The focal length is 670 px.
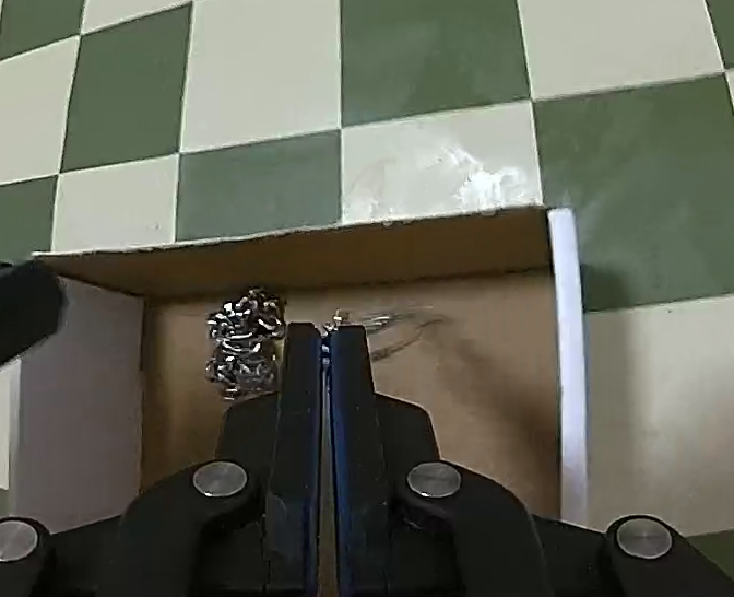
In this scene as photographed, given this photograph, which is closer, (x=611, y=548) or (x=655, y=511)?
(x=611, y=548)

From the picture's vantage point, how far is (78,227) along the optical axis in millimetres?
292

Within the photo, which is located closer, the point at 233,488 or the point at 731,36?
the point at 233,488

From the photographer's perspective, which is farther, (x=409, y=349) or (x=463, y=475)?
(x=409, y=349)

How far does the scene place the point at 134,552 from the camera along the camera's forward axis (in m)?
0.069

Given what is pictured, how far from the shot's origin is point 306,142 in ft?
0.848

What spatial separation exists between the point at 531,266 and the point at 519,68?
0.076 m

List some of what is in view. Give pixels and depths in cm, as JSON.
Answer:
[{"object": "open cardboard box", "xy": [566, 327], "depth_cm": 15.3}]

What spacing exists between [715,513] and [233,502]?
0.594 feet

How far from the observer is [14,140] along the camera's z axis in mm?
316

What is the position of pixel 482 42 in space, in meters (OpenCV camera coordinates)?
(0.045, -0.096, 0.240)

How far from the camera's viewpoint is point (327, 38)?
10.32 inches

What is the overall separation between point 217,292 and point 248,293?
15 mm

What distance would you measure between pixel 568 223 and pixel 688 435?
9.8 cm

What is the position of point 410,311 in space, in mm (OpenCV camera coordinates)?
(15, 5, 235)

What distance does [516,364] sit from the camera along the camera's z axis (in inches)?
8.69

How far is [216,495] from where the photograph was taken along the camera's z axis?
8.0 centimetres

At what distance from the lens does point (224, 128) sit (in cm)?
27.2
